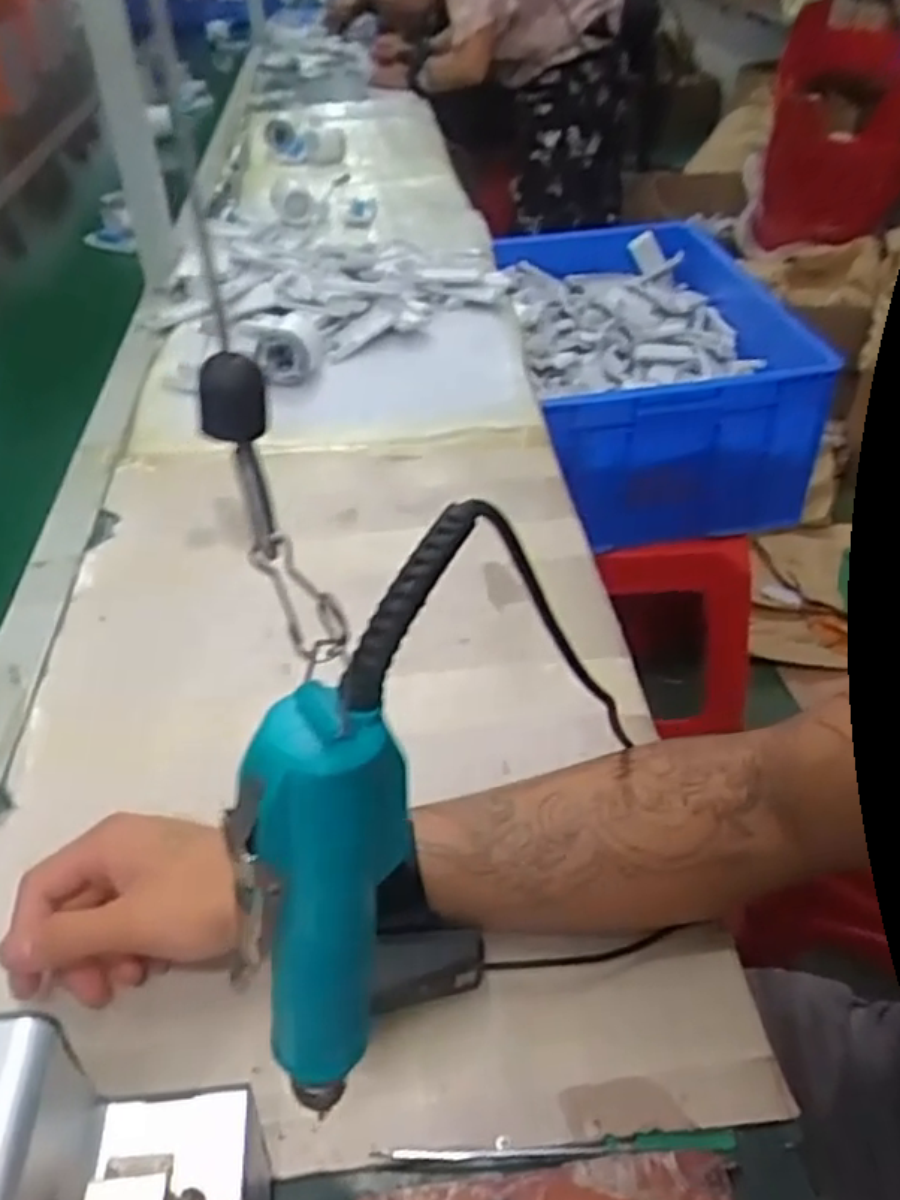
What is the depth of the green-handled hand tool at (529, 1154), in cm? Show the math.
Edge pixels: (382, 1159), (735, 1138)
Real span across the view ≈ 15.1 cm
Span in the image = √((735 − 382)² + (1159 − 1138)²) = 354 px
Focal length ≈ 930 px
Depth = focal length × real span ÷ span in the image = 930 × 15.1 ÷ 354 = 39.7 cm
